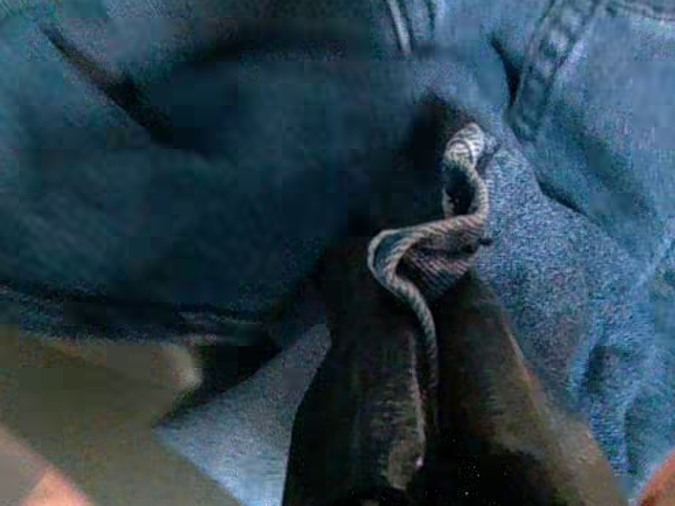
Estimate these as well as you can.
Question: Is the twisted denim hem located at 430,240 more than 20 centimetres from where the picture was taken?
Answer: nope

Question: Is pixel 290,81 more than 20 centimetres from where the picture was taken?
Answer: nope

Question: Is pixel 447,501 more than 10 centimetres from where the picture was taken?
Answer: nope

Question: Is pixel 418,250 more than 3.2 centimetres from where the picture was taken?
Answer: yep

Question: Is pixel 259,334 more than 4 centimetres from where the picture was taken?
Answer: yep

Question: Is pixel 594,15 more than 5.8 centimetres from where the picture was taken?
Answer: yep

